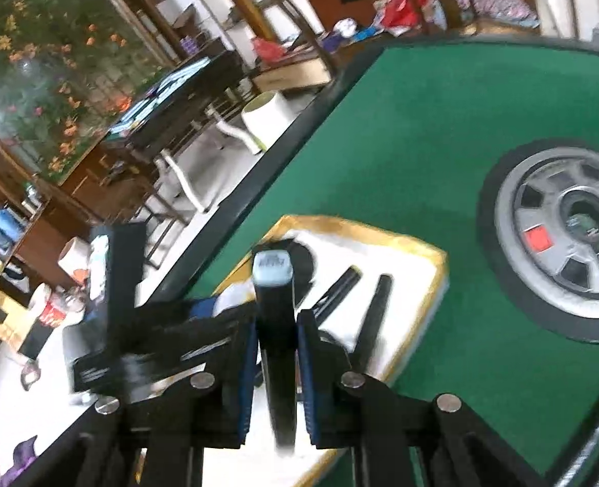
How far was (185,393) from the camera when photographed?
0.070 m

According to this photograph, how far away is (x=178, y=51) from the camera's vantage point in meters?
2.694

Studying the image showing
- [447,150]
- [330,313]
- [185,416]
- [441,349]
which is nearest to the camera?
[185,416]

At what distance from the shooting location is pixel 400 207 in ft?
1.043

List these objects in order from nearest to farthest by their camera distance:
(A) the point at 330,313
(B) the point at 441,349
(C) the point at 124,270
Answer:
(C) the point at 124,270, (B) the point at 441,349, (A) the point at 330,313

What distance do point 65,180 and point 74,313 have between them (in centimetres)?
116.4

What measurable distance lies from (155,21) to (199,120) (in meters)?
1.781

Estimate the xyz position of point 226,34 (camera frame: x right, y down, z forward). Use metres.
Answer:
(-0.672, -2.032, 2.502)

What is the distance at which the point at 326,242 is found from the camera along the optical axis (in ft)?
1.025

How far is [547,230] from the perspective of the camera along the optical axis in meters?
0.218

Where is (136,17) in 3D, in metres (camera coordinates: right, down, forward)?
(-1.607, -2.294, 2.243)

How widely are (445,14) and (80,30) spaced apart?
9.885 ft

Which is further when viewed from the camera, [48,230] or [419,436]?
[48,230]

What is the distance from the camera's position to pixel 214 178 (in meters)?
2.191

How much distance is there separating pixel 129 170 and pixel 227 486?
222.8 cm

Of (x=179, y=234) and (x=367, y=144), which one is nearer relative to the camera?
(x=367, y=144)

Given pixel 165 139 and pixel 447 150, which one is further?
pixel 165 139

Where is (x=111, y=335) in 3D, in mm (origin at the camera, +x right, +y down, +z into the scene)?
(-111, 56, 158)

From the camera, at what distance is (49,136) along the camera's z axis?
6.644 ft

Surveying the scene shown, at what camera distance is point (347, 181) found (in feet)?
1.251

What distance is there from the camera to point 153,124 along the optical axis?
4.639ft

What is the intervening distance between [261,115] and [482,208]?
1606mm

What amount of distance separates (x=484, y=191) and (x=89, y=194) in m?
2.907
